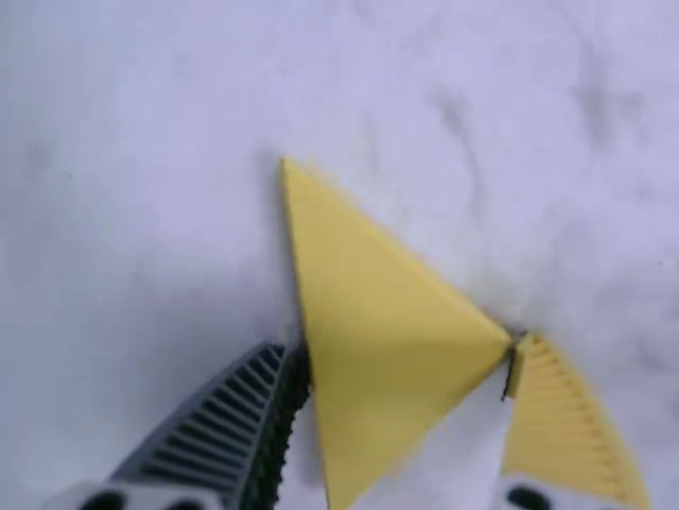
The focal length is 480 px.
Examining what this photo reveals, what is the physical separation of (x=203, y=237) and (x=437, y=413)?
73mm

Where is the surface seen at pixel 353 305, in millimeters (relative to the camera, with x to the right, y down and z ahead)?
(6, 14, 117)

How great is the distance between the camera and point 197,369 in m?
0.14

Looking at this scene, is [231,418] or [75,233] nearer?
[231,418]

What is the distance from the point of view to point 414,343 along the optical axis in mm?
117

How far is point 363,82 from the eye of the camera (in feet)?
0.35

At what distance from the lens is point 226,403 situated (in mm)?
97

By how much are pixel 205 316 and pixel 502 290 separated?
7.8 cm

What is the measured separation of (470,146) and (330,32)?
0.130 feet

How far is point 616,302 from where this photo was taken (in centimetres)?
12.3

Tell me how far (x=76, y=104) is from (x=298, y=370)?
0.263ft

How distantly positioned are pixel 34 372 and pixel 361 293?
96 millimetres

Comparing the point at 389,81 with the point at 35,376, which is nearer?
the point at 389,81

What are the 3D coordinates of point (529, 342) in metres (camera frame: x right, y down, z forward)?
(0.046, 0.022, 0.112)

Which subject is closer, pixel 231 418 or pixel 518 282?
pixel 231 418

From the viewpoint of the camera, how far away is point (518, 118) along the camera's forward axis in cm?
10.6

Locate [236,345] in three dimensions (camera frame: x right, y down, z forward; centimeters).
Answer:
(-2.5, 2.7, 13.2)

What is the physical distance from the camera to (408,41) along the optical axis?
10.2 cm

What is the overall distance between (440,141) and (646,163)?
4.6 cm

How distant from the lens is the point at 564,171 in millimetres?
111

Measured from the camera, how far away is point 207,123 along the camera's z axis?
110 mm
